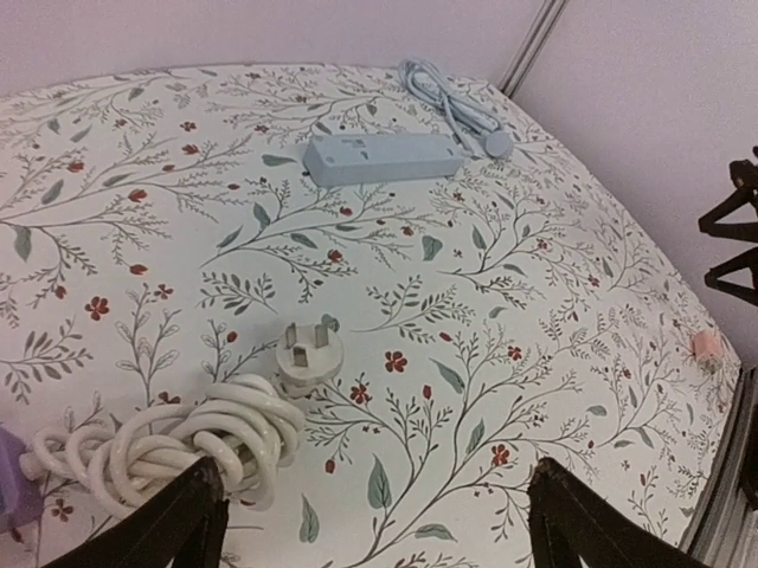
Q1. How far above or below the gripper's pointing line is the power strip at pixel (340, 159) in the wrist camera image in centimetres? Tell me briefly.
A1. Approximately 3.8 centimeters up.

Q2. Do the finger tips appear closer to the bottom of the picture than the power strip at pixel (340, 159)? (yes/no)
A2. Yes.

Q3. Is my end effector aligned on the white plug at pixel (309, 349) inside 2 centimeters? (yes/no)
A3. No

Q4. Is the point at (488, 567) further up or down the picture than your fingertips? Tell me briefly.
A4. The point at (488, 567) is further down in the picture.

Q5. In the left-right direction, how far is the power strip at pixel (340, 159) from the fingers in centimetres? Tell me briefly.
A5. Maybe 3.2 centimeters to the left.

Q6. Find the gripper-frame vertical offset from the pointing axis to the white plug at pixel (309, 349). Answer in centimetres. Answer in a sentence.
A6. Move 3.0 centimeters down.

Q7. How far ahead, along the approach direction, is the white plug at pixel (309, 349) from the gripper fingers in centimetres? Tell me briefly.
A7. 10.4 centimeters from the fingertips.

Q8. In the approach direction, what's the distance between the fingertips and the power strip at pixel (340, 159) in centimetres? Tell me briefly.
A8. 28.9 centimeters ahead.

